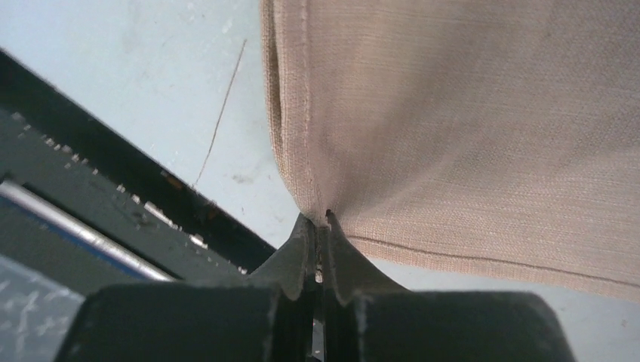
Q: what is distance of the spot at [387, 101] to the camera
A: 12 cm
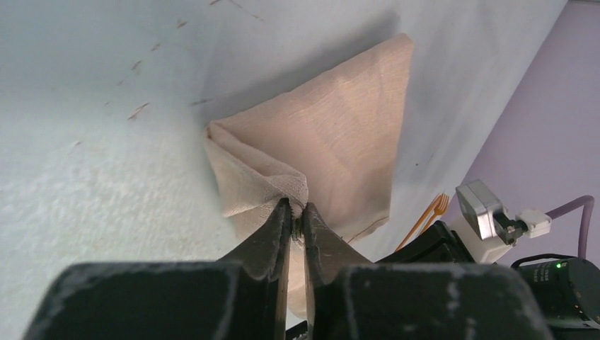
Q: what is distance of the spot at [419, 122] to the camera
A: 37 cm
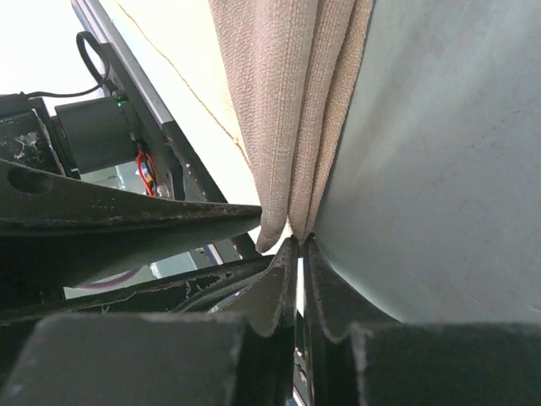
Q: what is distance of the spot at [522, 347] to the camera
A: 3 cm
